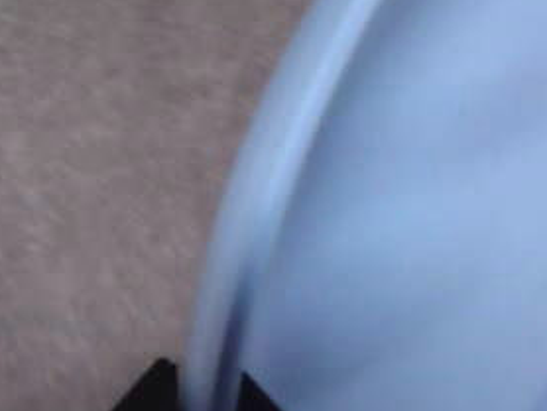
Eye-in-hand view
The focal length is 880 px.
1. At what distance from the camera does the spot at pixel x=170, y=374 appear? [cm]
11.4 centimeters from the camera.
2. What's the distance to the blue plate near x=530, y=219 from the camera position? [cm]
Estimated at 17.8 centimeters.
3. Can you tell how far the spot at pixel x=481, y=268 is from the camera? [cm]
That's 17.4 centimeters.
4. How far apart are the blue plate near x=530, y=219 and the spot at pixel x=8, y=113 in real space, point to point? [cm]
Around 13.0 centimeters.
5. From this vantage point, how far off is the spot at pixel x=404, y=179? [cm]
Roughly 15.3 centimeters from the viewpoint.
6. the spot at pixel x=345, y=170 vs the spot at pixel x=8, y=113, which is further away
I think the spot at pixel x=8, y=113.
